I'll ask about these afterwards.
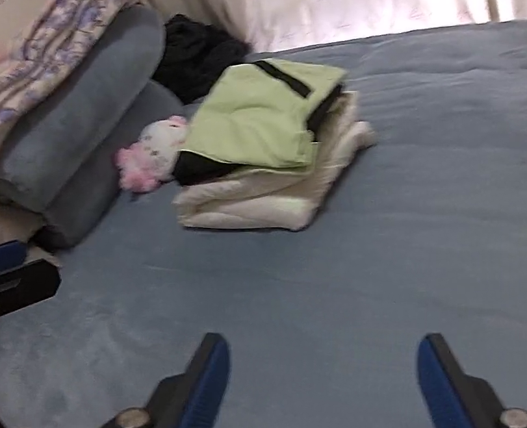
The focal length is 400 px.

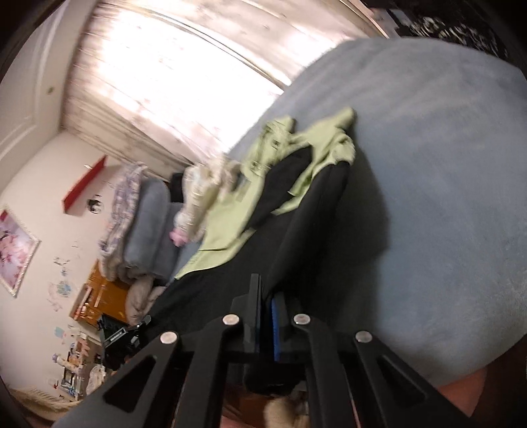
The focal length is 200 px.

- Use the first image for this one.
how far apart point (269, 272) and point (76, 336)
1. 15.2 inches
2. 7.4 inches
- 1
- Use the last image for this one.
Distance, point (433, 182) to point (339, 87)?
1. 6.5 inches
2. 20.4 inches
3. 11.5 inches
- 2
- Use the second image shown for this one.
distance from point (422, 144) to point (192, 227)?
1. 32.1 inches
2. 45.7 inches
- 1
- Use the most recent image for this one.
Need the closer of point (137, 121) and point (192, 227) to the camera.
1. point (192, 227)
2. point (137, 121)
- 1
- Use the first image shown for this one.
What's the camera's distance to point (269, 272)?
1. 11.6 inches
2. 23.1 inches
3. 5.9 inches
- 2
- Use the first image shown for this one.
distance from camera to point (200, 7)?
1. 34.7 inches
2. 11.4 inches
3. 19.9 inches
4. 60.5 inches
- 4
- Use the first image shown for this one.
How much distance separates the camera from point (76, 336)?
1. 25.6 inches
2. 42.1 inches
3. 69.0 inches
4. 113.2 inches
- 1
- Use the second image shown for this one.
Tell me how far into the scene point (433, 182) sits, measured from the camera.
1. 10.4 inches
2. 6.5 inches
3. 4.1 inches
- 2
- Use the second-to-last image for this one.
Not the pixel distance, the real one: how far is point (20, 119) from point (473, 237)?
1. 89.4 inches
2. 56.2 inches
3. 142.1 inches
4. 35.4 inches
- 4
